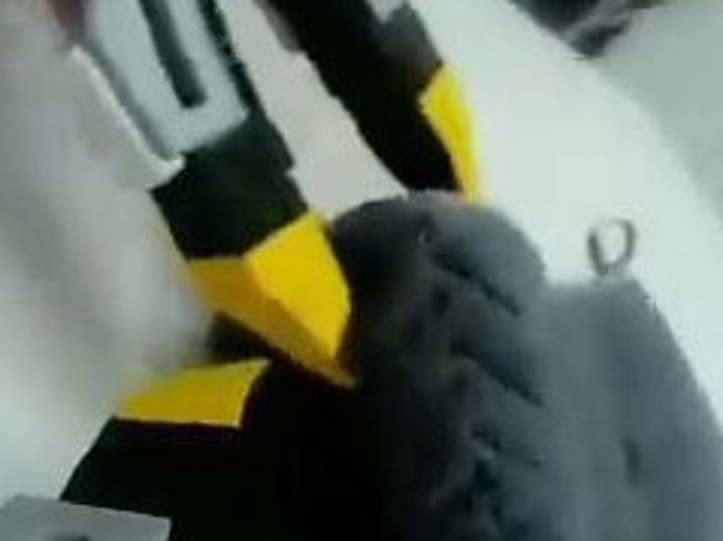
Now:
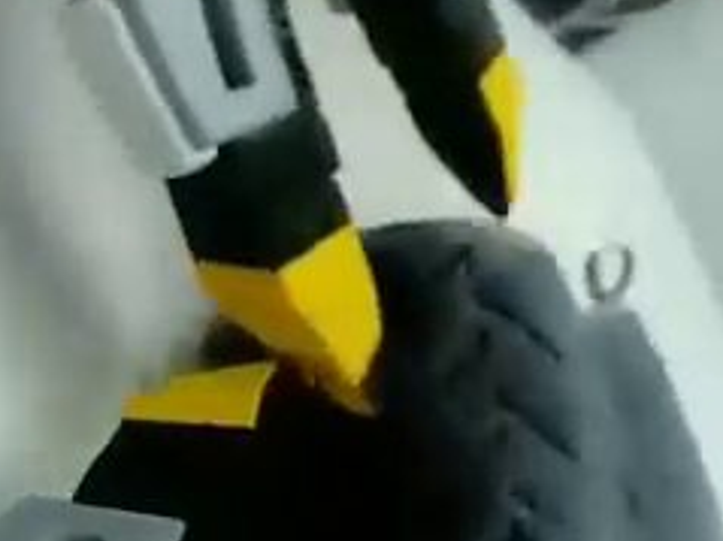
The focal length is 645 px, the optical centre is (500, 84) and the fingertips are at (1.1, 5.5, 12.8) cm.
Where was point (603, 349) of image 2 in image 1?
[602, 317]
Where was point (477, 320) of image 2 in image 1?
[435, 280]
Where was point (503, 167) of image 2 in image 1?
[455, 176]
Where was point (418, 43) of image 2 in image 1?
[358, 71]
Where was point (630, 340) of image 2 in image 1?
[634, 308]
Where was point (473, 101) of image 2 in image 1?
[415, 117]
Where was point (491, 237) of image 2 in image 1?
[450, 206]
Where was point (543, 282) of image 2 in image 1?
[500, 244]
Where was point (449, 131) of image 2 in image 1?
[398, 149]
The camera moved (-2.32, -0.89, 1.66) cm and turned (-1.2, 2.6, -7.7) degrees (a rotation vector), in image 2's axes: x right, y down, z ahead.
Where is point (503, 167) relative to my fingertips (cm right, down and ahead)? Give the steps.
Same point in image 1: (455, 176)
Lens distortion: small
Without the rotation = (455, 176) rotated by (1.2, -2.6, 7.7) degrees = (415, 154)
Shift in x = 415 − 503 = -88 px
Pixels from centre = 415 − 500 = -85 px
Depth = (focal length × move right − pixels from centre × move ahead) ÷ shift = (645 × (-2.32) − (-85) × 1.66) ÷ (-88) = (-1496.4 − (-141.1)) ÷ (-88) = -1355.3 ÷ (-88) = 15.4 cm
Right of the camera = (x − centre x) × depth ÷ focal length = (503 − 500) × 15.4 ÷ 645 = 0.1 cm
Down from the camera = (y − centre y) × depth ÷ focal length = (167 − 84) × 15.4 ÷ 645 = 2.0 cm
From the fingertips = (right, down, depth) − fingertips = (0.1, 2.0, 15.4) − (1.1, 5.5, 12.8) = (-1.0, -3.5, 2.6) cm
Between the fingers? no
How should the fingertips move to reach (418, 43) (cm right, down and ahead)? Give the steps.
Same point in image 1: (358, 71)
Lens distortion: small
Without the rotation = (358, 71) rotated by (1.2, -2.6, 7.7) degrees = (331, 36)
Shift in x = 331 − 418 = -87 px
Pixels from centre = 331 − 500 = -169 px
Depth = (focal length × move right − pixels from centre × move ahead) ÷ shift = (645 × (-2.32) − (-169) × 1.66) ÷ (-87) = (-1496.4 − (-280.54)) ÷ (-87) = -1215.86 ÷ (-87) = 14.0 cm
Right of the camera = (x − centre x) × depth ÷ focal length = (418 − 500) × 14.0 ÷ 645 = -1.8 cm
Down from the camera = (y − centre y) × depth ÷ focal length = (43 − 84) × 14.0 ÷ 645 = -0.9 cm
From the fingertips = (right, down, depth) − fingertips = (-1.8, -0.9, 14.0) − (1.1, 5.5, 12.8) = (-2.9, -6.4, 1.2) cm
Between the fingers? no
